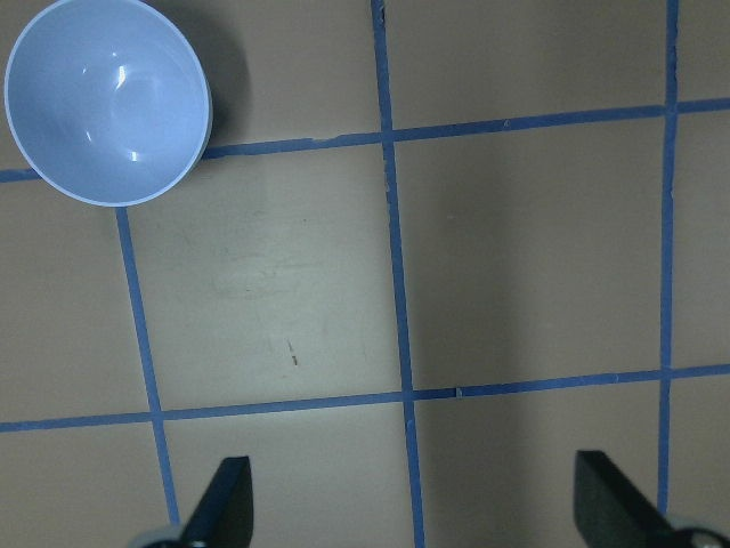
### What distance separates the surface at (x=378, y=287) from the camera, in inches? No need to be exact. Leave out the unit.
20

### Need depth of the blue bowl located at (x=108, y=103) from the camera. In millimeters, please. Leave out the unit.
450

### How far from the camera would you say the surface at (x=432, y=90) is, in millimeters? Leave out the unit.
453

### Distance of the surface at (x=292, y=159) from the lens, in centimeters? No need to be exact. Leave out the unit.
47

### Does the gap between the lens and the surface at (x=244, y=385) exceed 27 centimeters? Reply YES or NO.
YES.

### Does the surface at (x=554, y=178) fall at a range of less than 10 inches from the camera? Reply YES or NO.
NO.

